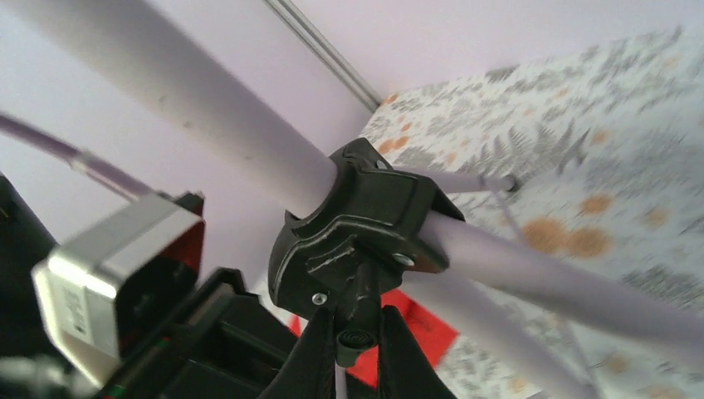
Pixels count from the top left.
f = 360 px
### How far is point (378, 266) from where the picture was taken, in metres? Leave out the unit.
0.09

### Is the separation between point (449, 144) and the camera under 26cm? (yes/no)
no

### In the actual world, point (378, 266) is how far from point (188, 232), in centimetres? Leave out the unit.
8

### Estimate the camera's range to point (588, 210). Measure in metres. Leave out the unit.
0.32

